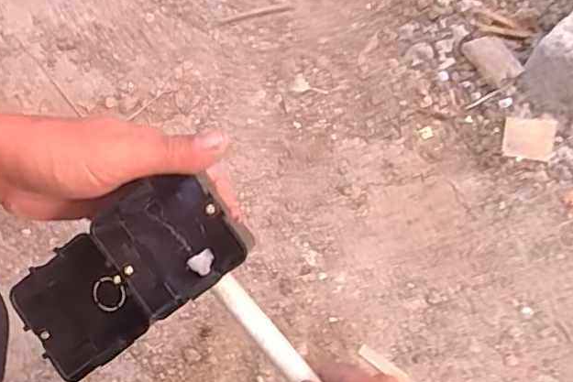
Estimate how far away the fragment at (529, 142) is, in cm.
74.3
